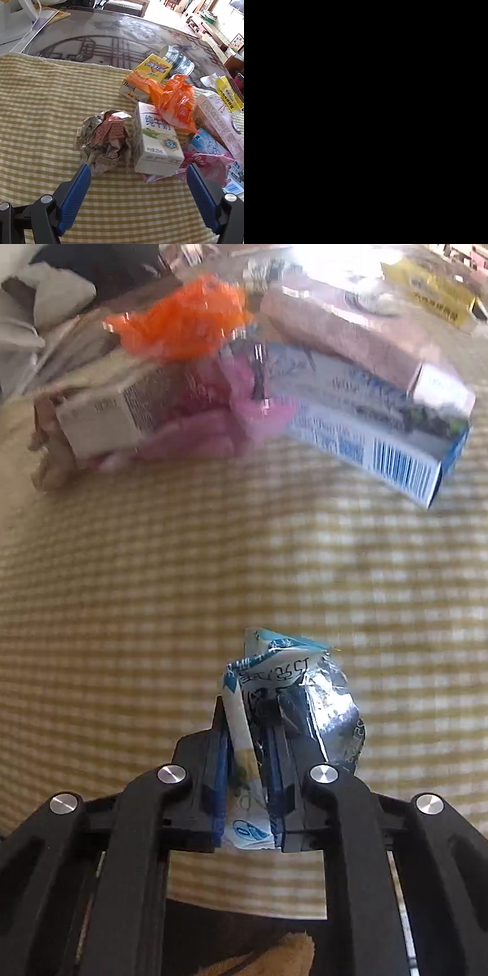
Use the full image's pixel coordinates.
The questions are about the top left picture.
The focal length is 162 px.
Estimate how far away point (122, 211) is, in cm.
19.0
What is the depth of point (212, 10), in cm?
293.6
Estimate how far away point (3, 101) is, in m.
0.203
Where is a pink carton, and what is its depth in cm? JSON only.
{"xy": [219, 122], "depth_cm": 26.2}
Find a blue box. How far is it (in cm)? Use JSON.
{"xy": [209, 146], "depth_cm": 25.2}
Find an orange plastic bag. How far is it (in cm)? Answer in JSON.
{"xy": [175, 101], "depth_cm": 24.4}
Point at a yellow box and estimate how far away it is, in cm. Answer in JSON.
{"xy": [151, 72], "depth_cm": 30.7}
